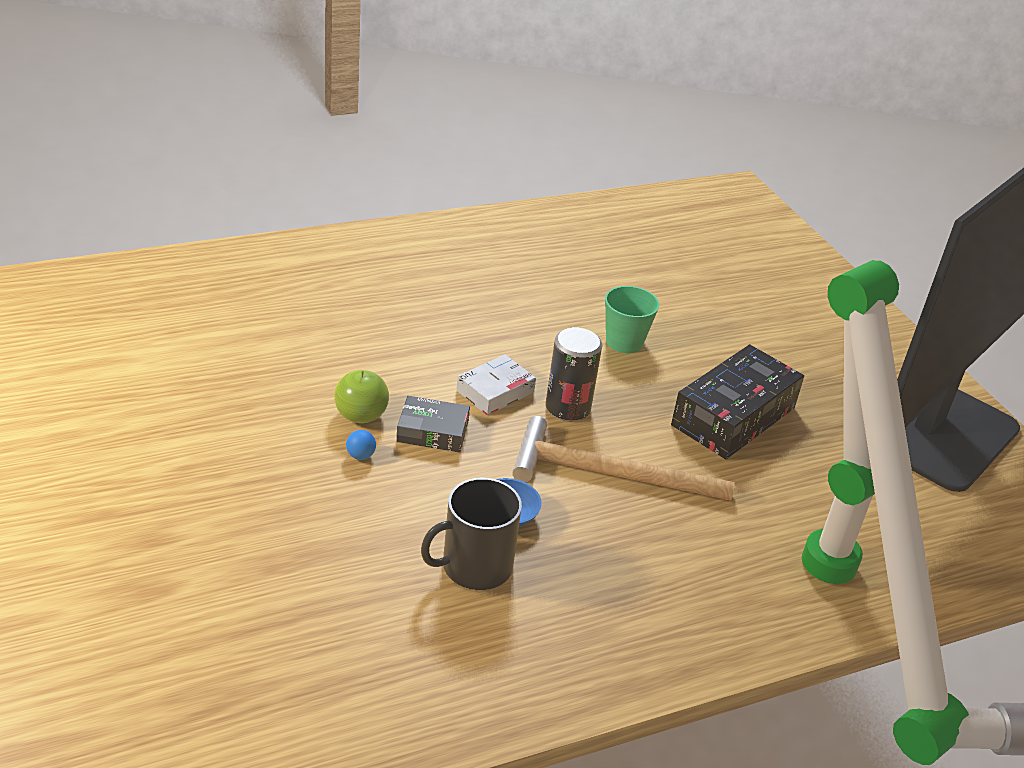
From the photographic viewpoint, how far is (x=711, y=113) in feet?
15.174

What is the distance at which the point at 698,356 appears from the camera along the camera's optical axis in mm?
1934

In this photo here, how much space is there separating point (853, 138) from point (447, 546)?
3.513 metres

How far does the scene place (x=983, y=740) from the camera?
4.231 feet

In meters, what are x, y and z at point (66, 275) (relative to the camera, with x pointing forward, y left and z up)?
(1.940, 0.687, 0.167)

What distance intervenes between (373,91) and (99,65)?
969 millimetres

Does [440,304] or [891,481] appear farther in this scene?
[440,304]

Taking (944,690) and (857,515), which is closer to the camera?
(944,690)

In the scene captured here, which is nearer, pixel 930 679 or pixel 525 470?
pixel 930 679

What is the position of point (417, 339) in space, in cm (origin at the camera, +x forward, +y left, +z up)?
(189.9, 14.3, 6.7)

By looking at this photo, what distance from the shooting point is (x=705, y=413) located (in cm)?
173.9

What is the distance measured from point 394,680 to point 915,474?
0.812m

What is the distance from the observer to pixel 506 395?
1.779 m

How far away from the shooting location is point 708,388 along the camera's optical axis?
1769 mm

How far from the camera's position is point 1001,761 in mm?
2466

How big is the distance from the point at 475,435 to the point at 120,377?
50.5 centimetres

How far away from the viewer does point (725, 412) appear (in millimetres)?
1730
